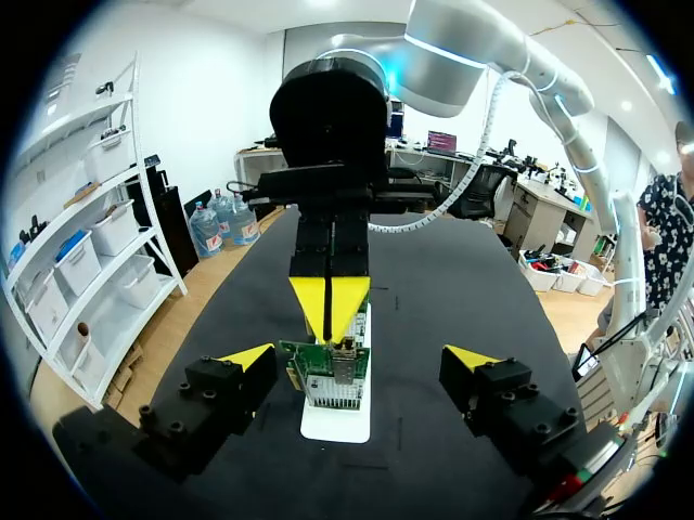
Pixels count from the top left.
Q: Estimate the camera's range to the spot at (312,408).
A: The spot at (312,408) sits about 233 millimetres away.
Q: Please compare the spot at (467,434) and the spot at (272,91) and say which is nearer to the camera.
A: That's the spot at (467,434).
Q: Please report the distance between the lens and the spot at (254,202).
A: 150 millimetres from the camera.
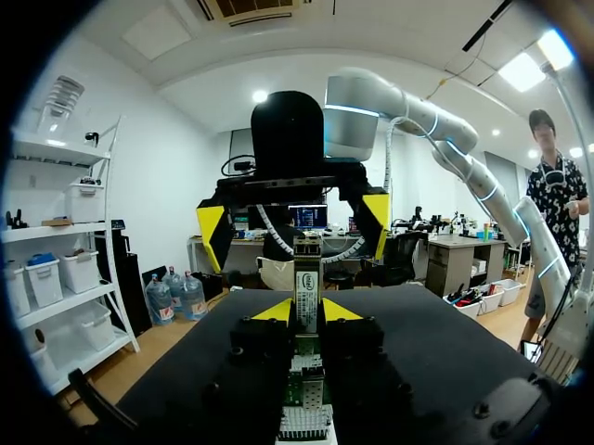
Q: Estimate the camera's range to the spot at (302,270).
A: The spot at (302,270) sits about 108 millimetres away.
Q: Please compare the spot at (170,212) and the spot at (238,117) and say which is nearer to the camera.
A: That's the spot at (170,212).
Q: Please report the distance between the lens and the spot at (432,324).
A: 350 millimetres from the camera.
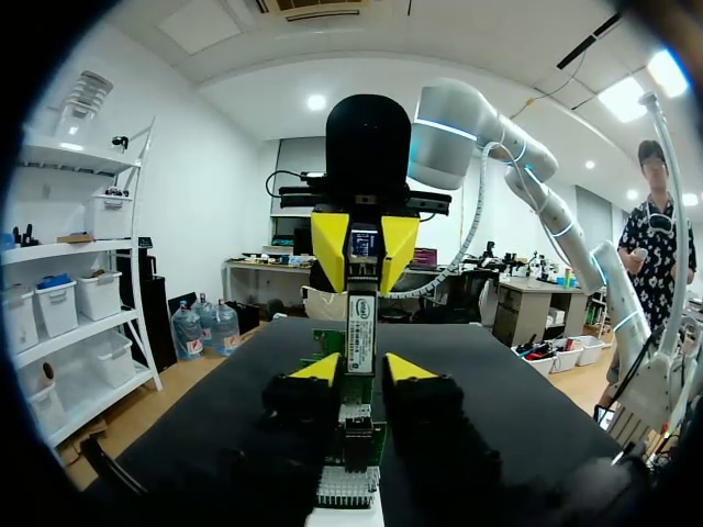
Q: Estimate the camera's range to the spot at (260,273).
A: The spot at (260,273) sits about 3197 millimetres away.
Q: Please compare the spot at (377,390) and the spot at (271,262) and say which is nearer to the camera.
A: That's the spot at (377,390).
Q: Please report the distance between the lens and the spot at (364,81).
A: 1688 millimetres from the camera.
